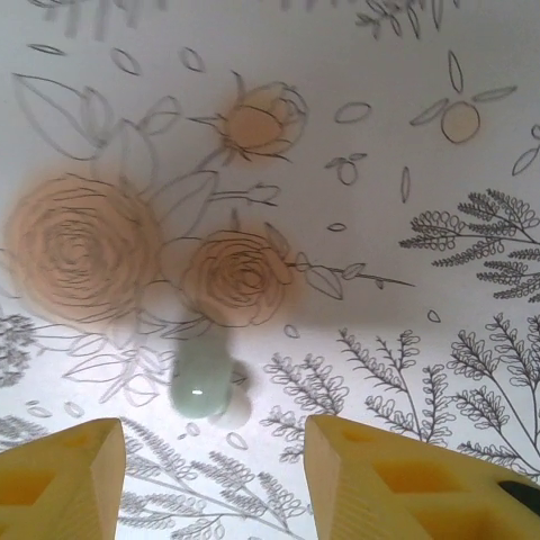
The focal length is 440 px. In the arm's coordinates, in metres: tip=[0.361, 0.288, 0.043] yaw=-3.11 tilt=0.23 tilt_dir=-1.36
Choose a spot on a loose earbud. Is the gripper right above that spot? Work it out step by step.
Loose earbud: at (200, 378)
Going straight down, the gripper lands at: (217, 376)
Error right in the image ≈ -0.004 m
Error up in the image ≈ 0.000 m
Image right, in the arm's axes = (cos(yaw), sin(yaw)) = (cos(-3.11), sin(-3.11)) = (-1.000, -0.032)
Image up, in the arm's axes = (-sin(yaw), cos(yaw)) = (0.032, -1.000)
Move = error right * image right + error up * image up = -0.004 * (-1.000, -0.032) + 0.000 * (0.032, -1.000) = (0.004, 0.000) m
New position = tip + move = (0.361, 0.288) + (0.004, 0.000) = (0.365, 0.288) m
Length of the move = sqrt(0.004^2 + 0.000^2) = 0.004 m
Lined up (within 0.02 m)? 0.004 < 0.02, so yes
